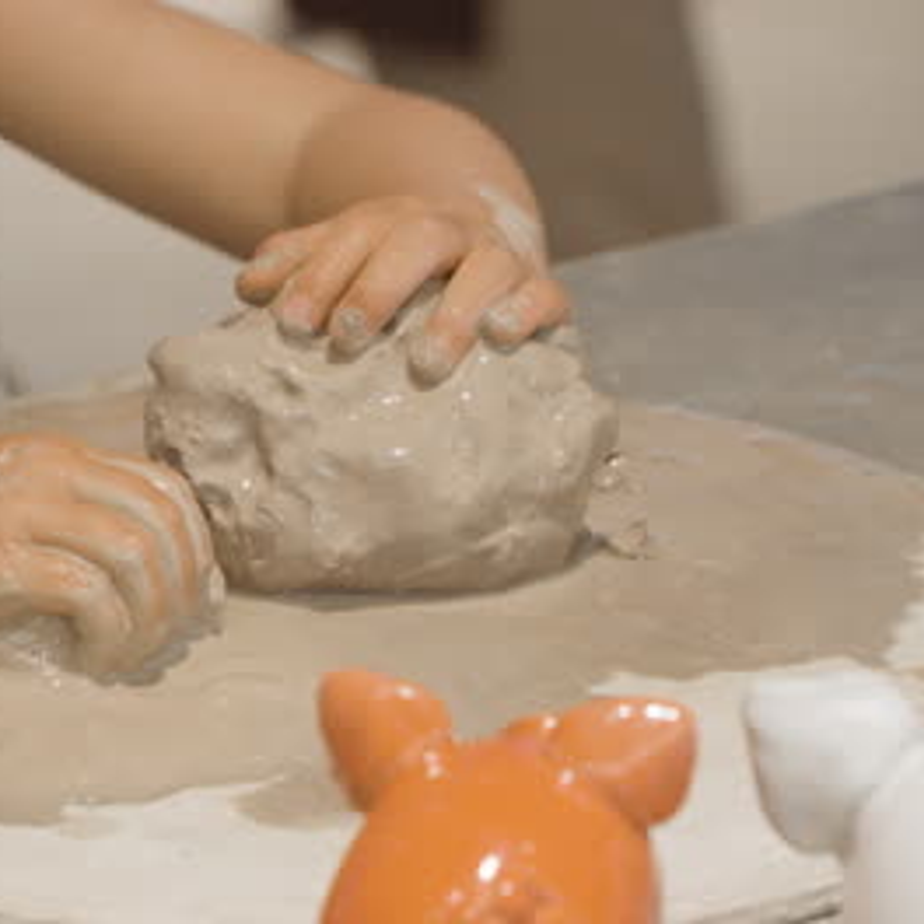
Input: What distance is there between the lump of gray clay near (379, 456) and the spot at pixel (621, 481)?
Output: A straight line from the lump of gray clay near (379, 456) to the spot at pixel (621, 481) would be 5 in long.
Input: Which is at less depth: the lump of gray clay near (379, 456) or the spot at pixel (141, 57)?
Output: Of the lump of gray clay near (379, 456) and the spot at pixel (141, 57), the one in front from the camera's view is the lump of gray clay near (379, 456).
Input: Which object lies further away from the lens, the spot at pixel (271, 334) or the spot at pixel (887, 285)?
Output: When the spot at pixel (271, 334) and the spot at pixel (887, 285) are compared by camera distance, the farther is the spot at pixel (887, 285).
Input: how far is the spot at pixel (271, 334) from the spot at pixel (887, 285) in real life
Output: The spot at pixel (887, 285) and the spot at pixel (271, 334) sit about 15 in from each other.
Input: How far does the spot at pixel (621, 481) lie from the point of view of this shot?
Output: From where the picture was taken, the spot at pixel (621, 481) is about 44 in away.
